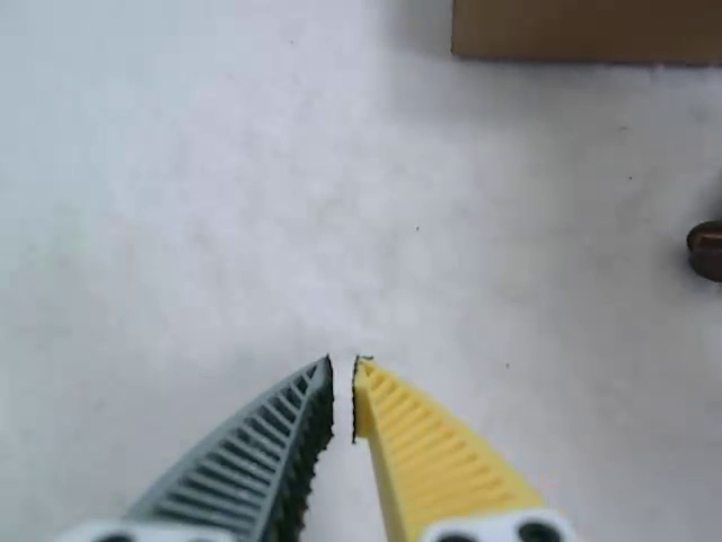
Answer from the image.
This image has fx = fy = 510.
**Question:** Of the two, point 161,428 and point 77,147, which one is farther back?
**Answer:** point 77,147

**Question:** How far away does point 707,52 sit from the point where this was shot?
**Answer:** around 17.3 cm

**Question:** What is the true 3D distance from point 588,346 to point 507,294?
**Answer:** around 2.8 cm

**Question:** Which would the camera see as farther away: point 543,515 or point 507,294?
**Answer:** point 507,294

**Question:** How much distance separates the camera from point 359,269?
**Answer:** around 17.0 cm

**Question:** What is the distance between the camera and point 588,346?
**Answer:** around 15.5 cm

